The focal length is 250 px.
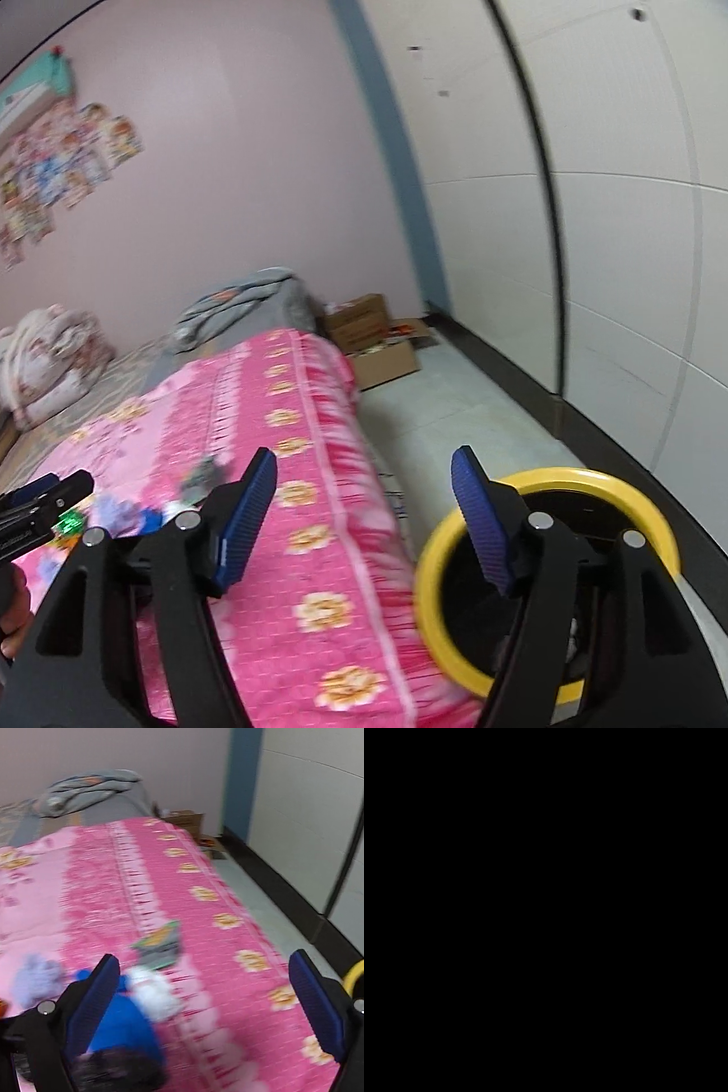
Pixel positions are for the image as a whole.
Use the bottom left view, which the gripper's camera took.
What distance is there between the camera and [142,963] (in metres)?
0.318

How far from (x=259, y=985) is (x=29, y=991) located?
0.994 ft

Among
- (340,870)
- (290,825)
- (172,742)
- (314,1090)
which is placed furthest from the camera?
(172,742)

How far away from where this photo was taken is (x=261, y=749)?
1145 millimetres

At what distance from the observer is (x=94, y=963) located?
0.341 meters

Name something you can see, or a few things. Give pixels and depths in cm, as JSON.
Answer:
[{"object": "white wad", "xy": [154, 994], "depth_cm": 26.9}, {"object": "lavender wad", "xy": [37, 979], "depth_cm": 26.0}, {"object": "pink floral bedcover", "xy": [131, 873], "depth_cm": 52.0}, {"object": "grey blanket", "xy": [94, 791], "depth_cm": 105.3}, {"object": "grey-green packet", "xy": [163, 943], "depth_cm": 31.5}]

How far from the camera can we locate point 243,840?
158.6cm

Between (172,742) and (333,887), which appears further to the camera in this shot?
(172,742)

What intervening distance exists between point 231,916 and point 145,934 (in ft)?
0.506

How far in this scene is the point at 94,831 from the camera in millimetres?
723

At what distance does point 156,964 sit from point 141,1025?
0.293 ft

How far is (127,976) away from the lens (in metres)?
0.297

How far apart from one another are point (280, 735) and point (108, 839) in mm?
1015

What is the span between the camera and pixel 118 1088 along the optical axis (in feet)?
0.543

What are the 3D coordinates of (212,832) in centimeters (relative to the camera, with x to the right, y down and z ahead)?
(22.8, -60.0, 186.5)

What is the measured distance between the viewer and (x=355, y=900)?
0.823 meters

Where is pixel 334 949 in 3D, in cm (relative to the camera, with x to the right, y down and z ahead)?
(68.6, 19.5, 97.7)

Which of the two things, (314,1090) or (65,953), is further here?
(65,953)
